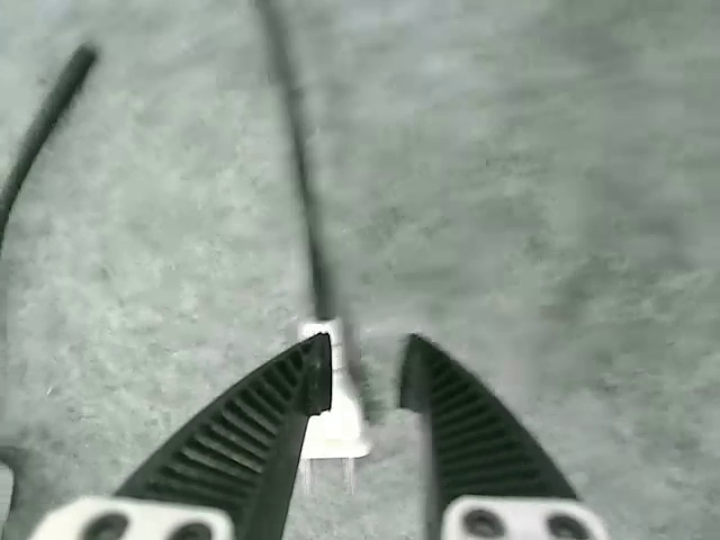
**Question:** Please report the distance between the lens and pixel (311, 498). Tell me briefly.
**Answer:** The camera is separated from pixel (311, 498) by 16.4 cm.

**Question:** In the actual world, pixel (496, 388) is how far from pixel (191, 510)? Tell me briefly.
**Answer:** The vector from pixel (496, 388) to pixel (191, 510) has a length of 9.6 cm.

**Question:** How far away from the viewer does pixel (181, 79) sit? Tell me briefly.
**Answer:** The distance from the camera to pixel (181, 79) is 14.5 cm.

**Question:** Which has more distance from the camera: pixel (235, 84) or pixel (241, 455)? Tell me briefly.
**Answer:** Of pixel (241, 455) and pixel (235, 84), the one farther from the camera is pixel (235, 84).

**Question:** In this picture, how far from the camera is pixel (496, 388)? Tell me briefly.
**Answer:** The z-distance from the camera to pixel (496, 388) is 14.5 cm.

